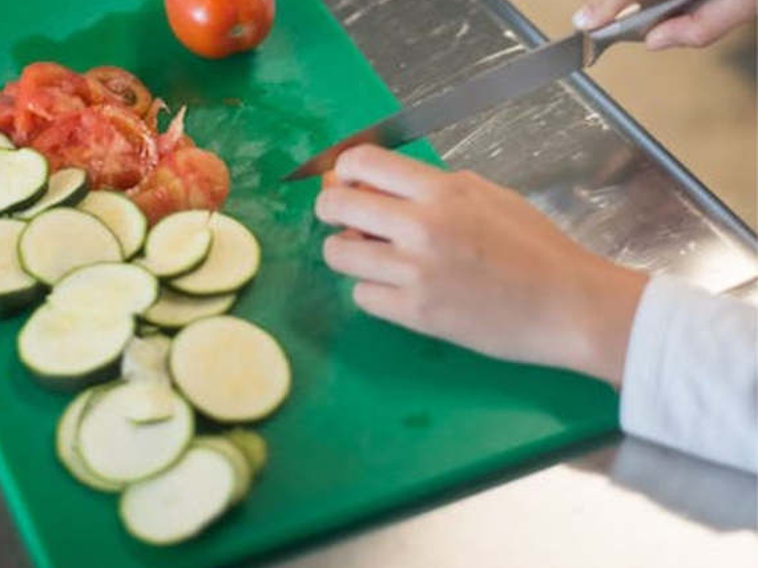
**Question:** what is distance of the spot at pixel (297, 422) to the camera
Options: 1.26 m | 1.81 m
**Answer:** 1.26 m

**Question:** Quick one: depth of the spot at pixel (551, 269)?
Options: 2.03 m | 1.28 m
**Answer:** 1.28 m

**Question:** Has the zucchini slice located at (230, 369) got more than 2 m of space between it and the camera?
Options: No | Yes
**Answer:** No

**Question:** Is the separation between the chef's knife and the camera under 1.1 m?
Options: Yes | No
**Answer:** No

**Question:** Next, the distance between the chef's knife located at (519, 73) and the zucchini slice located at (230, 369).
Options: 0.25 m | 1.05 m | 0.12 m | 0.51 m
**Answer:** 0.25 m

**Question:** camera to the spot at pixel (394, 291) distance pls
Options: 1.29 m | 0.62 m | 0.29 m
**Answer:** 1.29 m

